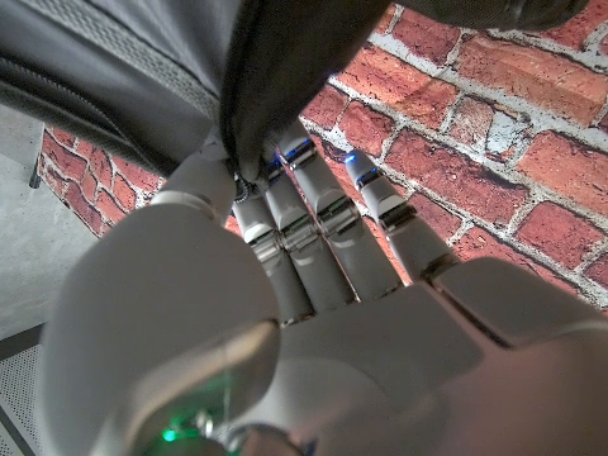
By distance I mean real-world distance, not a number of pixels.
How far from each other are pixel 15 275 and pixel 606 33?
5.005 feet

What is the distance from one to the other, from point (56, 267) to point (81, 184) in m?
0.564

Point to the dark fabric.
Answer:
[272,76]

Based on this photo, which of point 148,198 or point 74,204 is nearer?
point 148,198

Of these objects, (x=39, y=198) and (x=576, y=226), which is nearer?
(x=576, y=226)

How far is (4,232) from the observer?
0.860 metres

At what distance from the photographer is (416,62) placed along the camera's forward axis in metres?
0.412

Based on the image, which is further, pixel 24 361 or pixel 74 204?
pixel 24 361

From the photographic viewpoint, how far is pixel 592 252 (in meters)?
0.367

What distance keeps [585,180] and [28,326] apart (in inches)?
66.74

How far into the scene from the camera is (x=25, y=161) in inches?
31.58

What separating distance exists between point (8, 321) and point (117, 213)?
32.32 inches

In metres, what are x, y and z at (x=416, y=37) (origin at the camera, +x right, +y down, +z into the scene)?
(0.160, -0.250, 0.409)

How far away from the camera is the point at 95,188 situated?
0.698 metres

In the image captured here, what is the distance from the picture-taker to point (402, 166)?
43.3 centimetres

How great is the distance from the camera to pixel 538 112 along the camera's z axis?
0.362 m

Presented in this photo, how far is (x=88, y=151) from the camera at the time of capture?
70.7 centimetres

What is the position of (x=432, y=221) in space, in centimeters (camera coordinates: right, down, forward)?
(19.6, -0.9, 43.1)
